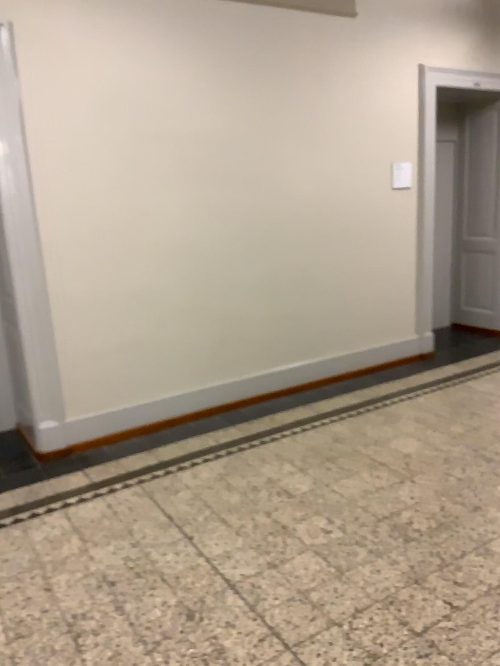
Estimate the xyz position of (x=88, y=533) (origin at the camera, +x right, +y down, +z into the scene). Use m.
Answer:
(-0.76, 0.98, 2.64)

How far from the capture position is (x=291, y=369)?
14.6 ft

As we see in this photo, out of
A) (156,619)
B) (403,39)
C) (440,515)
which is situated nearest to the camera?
(156,619)

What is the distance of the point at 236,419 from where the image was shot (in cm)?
397

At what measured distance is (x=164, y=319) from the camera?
382cm

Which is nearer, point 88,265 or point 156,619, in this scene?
point 156,619

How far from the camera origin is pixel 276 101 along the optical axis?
4.01 m

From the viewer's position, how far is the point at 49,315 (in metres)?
3.34

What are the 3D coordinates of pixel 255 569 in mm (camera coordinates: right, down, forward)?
(26, 1011, 2312)

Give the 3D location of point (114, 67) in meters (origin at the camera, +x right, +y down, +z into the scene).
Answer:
(-0.81, -1.56, 3.37)

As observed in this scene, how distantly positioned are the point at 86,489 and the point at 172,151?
2.16 m

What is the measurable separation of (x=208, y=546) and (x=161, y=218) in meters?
2.11

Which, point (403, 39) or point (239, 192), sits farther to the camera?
point (403, 39)

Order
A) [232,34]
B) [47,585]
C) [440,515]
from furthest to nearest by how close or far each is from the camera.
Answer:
[232,34] > [440,515] > [47,585]

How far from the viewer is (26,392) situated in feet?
12.2

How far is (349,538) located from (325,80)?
3.28 m

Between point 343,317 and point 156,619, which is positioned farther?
point 343,317

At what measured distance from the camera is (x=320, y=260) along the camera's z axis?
14.6 feet

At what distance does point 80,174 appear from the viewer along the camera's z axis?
3.37 metres

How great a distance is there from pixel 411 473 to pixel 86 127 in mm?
2737

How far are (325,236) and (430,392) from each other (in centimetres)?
145

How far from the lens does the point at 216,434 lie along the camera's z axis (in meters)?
3.73

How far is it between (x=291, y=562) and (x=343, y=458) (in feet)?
3.31
